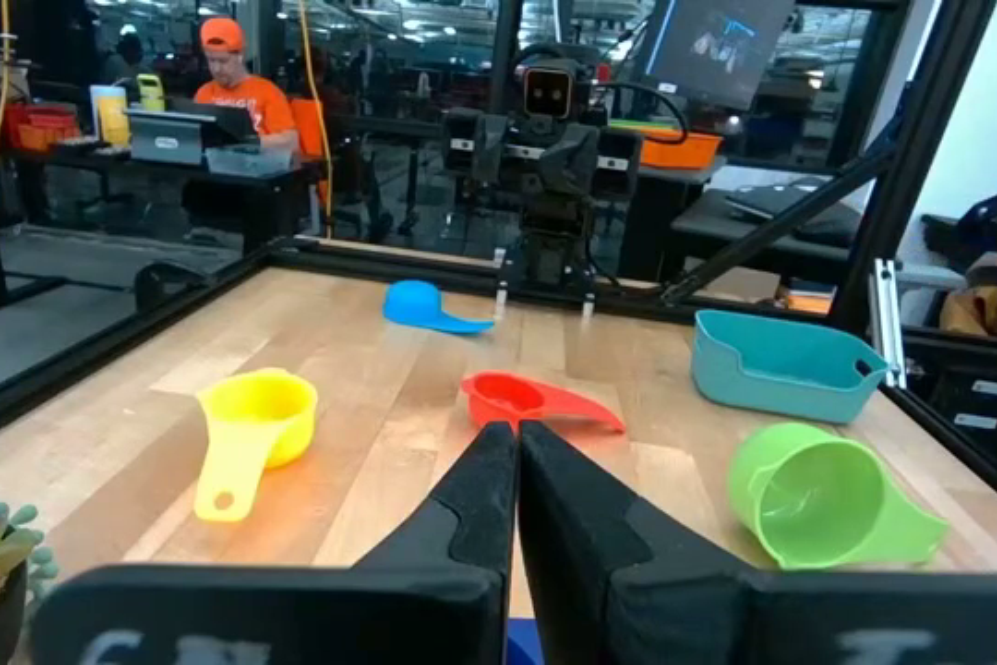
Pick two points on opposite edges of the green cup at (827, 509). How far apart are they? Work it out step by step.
Physical size: about 10.9 cm
Endpoints: (751, 437), (882, 562)
Size in the image = sqrt((882 - 751)^2 + (562 - 437)^2) = 181 px
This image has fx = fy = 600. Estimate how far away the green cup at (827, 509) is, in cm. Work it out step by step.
Depth = focal length * physical size / size in the image = 600 * 10.9 / 181 = 36.1 cm
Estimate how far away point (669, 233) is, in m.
1.077
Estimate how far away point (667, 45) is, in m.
1.001
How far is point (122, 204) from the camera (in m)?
3.770
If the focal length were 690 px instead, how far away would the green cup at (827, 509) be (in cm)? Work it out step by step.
Depth = focal length * physical size / size in the image = 690 * 10.9 / 181 = 41.6 cm
